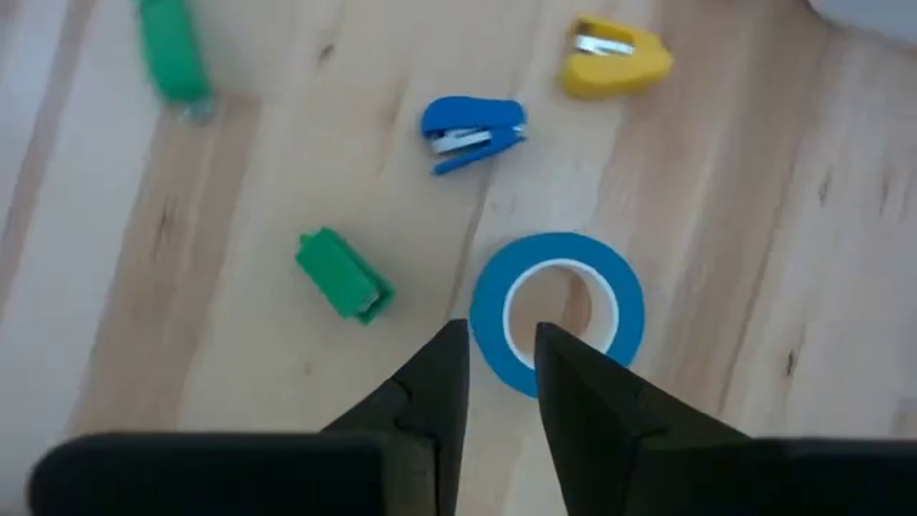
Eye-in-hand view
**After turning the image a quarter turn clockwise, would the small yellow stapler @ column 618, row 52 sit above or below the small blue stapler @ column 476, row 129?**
below

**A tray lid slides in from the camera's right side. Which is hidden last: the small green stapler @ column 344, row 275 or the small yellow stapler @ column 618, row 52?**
the small green stapler

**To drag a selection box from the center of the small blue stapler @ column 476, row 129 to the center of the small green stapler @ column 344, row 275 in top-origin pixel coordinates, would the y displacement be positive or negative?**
positive

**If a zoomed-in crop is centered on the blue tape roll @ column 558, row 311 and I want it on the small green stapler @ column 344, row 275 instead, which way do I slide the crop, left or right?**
left

